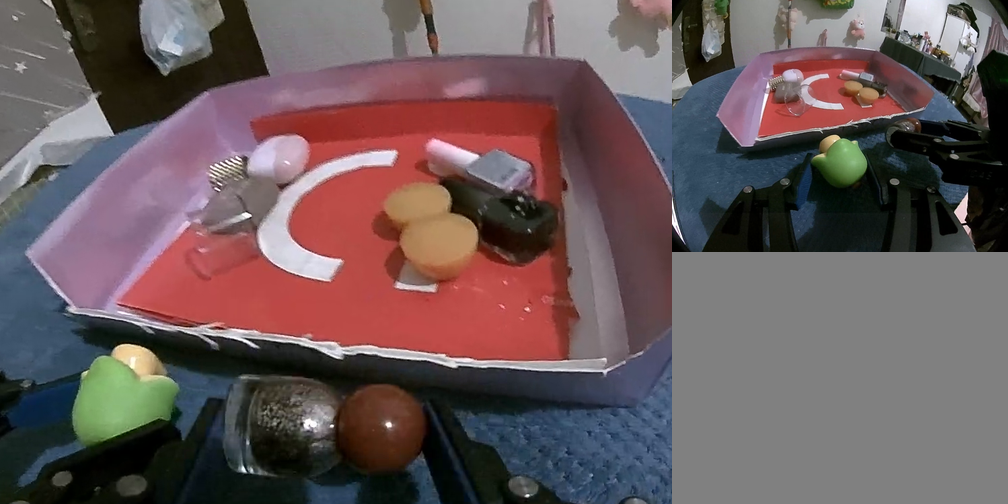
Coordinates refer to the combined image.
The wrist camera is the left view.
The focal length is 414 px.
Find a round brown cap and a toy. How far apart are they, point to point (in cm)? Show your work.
Round brown cap: at (382, 427), depth ≈ 10.4 cm
Toy: at (122, 400), depth ≈ 13.4 cm
Difference in the image plane ≈ 8.8 cm
Depth difference = 13.4 − 10.4 = 3.0 cm
Total distance = √(difference in the image plane² + depth difference²) = √(8.8² + 3.0²) = 9.3 cm
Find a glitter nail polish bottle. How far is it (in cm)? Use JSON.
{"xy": [284, 427], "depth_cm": 10.7}
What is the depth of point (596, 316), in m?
0.156
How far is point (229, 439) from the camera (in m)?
0.109
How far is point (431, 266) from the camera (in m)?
0.185
